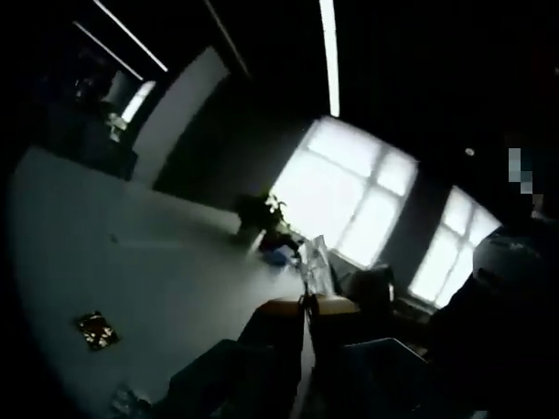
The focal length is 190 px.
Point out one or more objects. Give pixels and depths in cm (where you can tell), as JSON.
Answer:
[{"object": "small plant", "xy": [264, 215], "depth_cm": 117.3}, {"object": "dark packet", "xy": [98, 329]}]

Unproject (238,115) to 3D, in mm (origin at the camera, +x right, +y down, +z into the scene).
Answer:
(-709, -1532, 2894)

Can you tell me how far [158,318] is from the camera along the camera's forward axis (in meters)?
0.278

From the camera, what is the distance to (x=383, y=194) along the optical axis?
7.546 ft

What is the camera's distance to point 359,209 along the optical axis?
7.752 feet

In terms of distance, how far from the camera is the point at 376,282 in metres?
0.274

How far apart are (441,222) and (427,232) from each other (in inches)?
11.25

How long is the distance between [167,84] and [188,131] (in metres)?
0.839

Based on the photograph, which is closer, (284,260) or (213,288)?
(213,288)

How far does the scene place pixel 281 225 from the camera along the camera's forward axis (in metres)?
1.257

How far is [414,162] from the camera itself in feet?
7.288

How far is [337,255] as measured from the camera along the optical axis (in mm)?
2336

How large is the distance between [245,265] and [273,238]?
0.431 metres

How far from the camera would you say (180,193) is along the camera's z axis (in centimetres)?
287.2

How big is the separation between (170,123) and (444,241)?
163.67 inches

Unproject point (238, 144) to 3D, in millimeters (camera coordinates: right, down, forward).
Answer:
(-641, -988, 2805)

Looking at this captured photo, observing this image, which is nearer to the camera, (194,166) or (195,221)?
(195,221)
